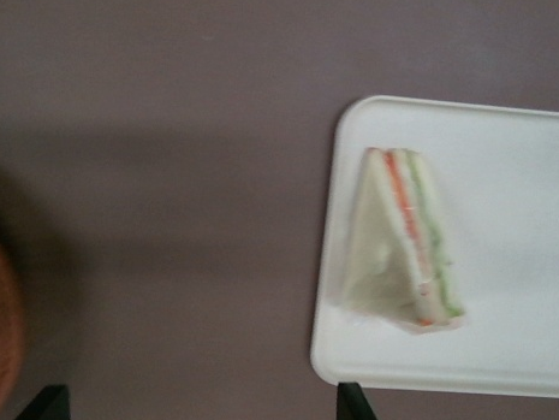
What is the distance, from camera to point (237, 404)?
1.475 ft

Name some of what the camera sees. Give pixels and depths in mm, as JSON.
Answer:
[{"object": "tray", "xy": [555, 256], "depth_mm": 426}]

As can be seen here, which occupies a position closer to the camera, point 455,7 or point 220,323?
point 455,7

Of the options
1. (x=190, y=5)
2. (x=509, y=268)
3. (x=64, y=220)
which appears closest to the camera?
(x=190, y=5)

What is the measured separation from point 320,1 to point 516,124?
0.195 metres

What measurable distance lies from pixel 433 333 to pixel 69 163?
36.0cm

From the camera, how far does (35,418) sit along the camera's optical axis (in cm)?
11.4

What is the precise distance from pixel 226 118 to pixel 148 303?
18.1cm

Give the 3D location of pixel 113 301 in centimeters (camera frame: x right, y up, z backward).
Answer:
(-15.0, -8.3, -41.9)

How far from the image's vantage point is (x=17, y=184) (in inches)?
15.40

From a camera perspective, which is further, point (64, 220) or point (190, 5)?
point (64, 220)

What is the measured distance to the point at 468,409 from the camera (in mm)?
460

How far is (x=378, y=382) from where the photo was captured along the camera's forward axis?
0.445 metres

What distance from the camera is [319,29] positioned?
14.68 inches

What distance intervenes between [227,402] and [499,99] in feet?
1.206

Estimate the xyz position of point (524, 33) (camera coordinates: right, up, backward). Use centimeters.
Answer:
(20.0, 14.4, -38.0)

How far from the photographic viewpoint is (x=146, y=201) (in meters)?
0.400

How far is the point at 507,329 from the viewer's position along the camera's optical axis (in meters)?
0.441
